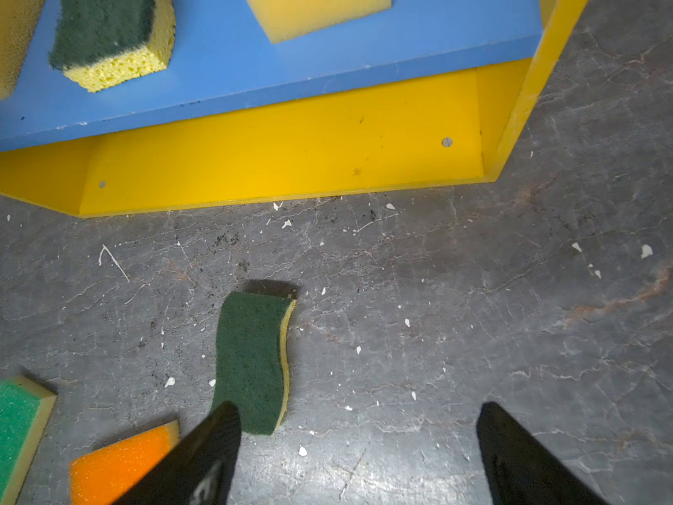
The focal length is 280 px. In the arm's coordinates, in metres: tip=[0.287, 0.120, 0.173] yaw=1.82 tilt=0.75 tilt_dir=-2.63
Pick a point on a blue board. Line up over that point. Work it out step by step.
Blue board: at (230, 70)
Going straight down, the gripper lands at: (400, 361)
Gap right in the image ≈ -0.081 m
Gap up in the image ≈ 0.167 m
Image right, in the arm's axes = (cos(yaw), sin(yaw)) = (cos(1.82), sin(1.82)) = (-0.247, 0.969)
Image up, in the arm's axes = (-sin(yaw), cos(yaw)) = (-0.969, -0.247)
Move = gap right · image right + gap up · image up = -0.081 · (-0.247, 0.969) + 0.167 · (-0.969, -0.247) = (-0.142, -0.120) m
New position = tip + move = (0.287, 0.120) + (-0.142, -0.120) = (0.145, 0.000) m
Length of the move = √((-0.142)² + (-0.120)²) = 0.186 m
Lined up already (within 0.02 m)? 0.186 ≥ 0.02, so no
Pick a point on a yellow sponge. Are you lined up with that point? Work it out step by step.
Yellow sponge: at (289, 18)
Going straight down, the gripper lands at: (400, 361)
Gap right in the image ≈ -0.038 m
Gap up in the image ≈ 0.177 m
Image right, in the arm's axes = (cos(yaw), sin(yaw)) = (cos(1.82), sin(1.82)) = (-0.247, 0.969)
Image up, in the arm's axes = (-sin(yaw), cos(yaw)) = (-0.969, -0.247)
Move = gap right · image right + gap up · image up = -0.038 · (-0.247, 0.969) + 0.177 · (-0.969, -0.247) = (-0.162, -0.081) m
New position = tip + move = (0.287, 0.120) + (-0.162, -0.081) = (0.125, 0.039) m
Length of the move = √((-0.162)² + (-0.081)²) = 0.181 m
Lined up (within 0.02 m)? 0.181 ≥ 0.02, so no
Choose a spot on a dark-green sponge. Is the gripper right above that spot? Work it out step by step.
Dark-green sponge: at (252, 372)
Going straight down, the gripper lands at: (400, 361)
Gap right in the image ≈ -0.129 m
Gap up in the image ≈ -0.008 m
Image right, in the arm's axes = (cos(yaw), sin(yaw)) = (cos(1.82), sin(1.82)) = (-0.247, 0.969)
Image up, in the arm's axes = (-sin(yaw), cos(yaw)) = (-0.969, -0.247)
Move = gap right · image right + gap up · image up = -0.129 · (-0.247, 0.969) + (-0.008) · (-0.969, -0.247) = (0.040, -0.123) m
New position = tip + move = (0.287, 0.120) + (0.040, -0.123) = (0.327, -0.003) m
Length of the move = √(0.040² + (-0.123)²) = 0.129 m
Lined up (within 0.02 m)? 0.129 ≥ 0.02, so no
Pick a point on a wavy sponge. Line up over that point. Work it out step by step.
Wavy sponge: at (115, 37)
Going straight down, the gripper lands at: (400, 361)
Gap right in the image ≈ -0.144 m
Gap up in the image ≈ 0.183 m
Image right, in the arm's axes = (cos(yaw), sin(yaw)) = (cos(1.82), sin(1.82)) = (-0.247, 0.969)
Image up, in the arm's axes = (-sin(yaw), cos(yaw)) = (-0.969, -0.247)
Move = gap right · image right + gap up · image up = -0.144 · (-0.247, 0.969) + 0.183 · (-0.969, -0.247) = (-0.142, -0.185) m
New position = tip + move = (0.287, 0.120) + (-0.142, -0.185) = (0.145, -0.065) m
Length of the move = √((-0.142)² + (-0.185)²) = 0.233 m
Lined up already (within 0.02 m)? 0.233 ≥ 0.02, so no
